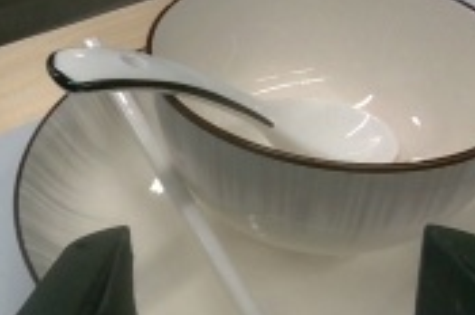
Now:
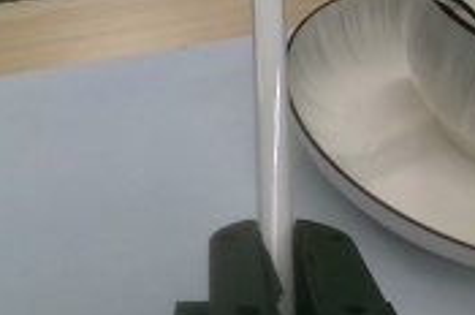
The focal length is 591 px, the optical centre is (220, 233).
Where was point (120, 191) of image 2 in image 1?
out of view
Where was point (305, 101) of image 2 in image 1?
[61, 215]
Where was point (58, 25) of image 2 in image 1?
out of view
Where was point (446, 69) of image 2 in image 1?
[190, 165]
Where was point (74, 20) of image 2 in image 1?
out of view
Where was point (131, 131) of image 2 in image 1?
out of view
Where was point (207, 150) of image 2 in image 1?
out of view
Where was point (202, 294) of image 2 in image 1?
out of view
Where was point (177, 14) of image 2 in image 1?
out of view
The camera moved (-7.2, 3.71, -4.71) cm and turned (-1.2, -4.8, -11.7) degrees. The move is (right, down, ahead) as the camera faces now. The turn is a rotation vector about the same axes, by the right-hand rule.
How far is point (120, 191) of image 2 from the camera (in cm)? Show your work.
Match in image 1: out of view, so can't triangulate
Estimated depth ≈ 23.4 cm
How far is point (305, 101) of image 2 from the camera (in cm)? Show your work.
Match in image 1: (61, 215)
Lens distortion: small
Corrected for the turn = (61, 215) rotated by (1.2, 4.8, 11.7) degrees = (121, 177)
Shift in x = 121 − 305 = -184 px
Pixels from centre = 121 − 220 = -99 px
Depth = (focal length × move right − pixels from centre × move ahead) / shift = (591 × (-7.2) − (-99) × (-4.71)) / (-184) = (-4255.2 − 466.29) / (-184) = -4721.49 / (-184) = 25.7 cm
